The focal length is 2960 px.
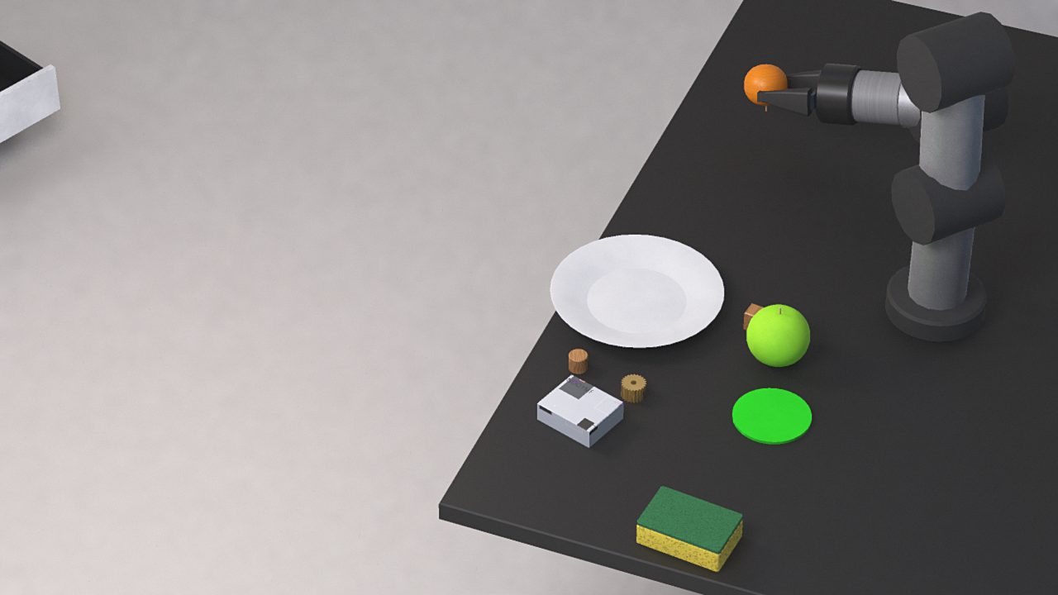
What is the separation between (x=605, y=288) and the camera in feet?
13.072

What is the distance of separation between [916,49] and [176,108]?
6.472ft

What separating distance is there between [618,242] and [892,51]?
62.9 cm

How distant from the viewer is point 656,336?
12.799ft

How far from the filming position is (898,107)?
13.438 ft

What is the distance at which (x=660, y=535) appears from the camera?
359.5 centimetres

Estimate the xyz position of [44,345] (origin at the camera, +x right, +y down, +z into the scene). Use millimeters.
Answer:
(-789, 77, 4818)

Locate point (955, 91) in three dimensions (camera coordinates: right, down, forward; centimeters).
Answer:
(52.7, -25.5, 366.0)

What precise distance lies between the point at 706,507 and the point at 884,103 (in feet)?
2.506

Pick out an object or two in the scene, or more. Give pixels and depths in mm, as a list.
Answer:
- coaster (771, 416): 3793 mm
- gear (633, 388): 3807 mm

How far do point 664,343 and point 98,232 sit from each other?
4.878ft

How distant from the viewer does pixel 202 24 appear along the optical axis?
18.044 ft

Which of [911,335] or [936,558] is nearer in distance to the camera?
[936,558]

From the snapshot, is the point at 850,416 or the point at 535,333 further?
the point at 535,333

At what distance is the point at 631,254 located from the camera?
402.8 cm

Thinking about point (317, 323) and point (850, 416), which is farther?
point (317, 323)

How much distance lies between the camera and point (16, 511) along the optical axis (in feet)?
14.847

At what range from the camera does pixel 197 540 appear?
4478 millimetres
